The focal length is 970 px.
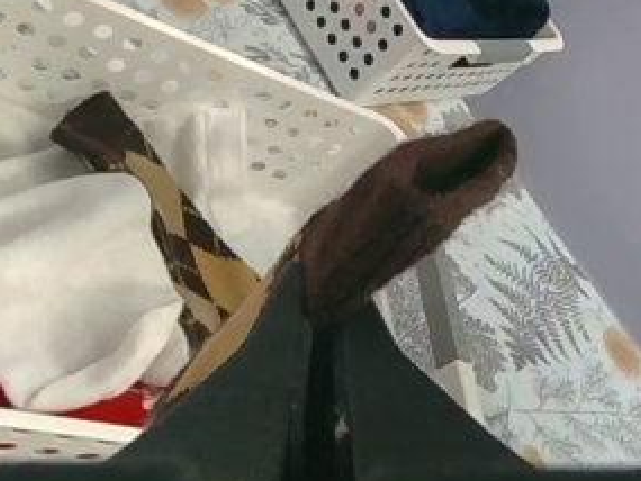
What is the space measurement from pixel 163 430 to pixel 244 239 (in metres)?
0.436

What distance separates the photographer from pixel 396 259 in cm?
12.4

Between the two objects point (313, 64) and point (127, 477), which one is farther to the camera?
point (313, 64)

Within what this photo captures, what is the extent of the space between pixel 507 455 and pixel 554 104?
783mm

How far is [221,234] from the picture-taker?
0.508 meters

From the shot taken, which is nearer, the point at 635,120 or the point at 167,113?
the point at 167,113

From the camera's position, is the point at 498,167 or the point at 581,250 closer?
the point at 498,167

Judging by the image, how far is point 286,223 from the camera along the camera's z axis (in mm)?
556

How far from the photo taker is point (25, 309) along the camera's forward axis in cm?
38.4

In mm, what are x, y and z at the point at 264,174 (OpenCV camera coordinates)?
(-31, -38, 541)

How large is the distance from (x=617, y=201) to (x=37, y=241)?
1.853 ft

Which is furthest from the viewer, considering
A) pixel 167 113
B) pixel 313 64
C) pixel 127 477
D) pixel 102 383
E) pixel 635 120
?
pixel 635 120

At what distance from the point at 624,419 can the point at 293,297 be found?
1.976 ft

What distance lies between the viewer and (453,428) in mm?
89

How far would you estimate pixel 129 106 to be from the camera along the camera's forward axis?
0.479m

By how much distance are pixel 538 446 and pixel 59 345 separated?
0.328 metres

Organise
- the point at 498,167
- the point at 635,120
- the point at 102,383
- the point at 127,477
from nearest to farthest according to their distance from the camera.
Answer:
the point at 127,477 → the point at 498,167 → the point at 102,383 → the point at 635,120

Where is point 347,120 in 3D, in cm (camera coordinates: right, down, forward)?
(1.5, -6.5, 51.4)

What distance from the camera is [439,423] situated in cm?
8.9

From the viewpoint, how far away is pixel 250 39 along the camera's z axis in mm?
639

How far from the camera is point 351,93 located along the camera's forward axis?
657 millimetres

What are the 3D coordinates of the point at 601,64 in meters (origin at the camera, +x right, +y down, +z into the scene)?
(0.236, -0.148, 0.797)

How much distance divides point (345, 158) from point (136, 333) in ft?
0.632
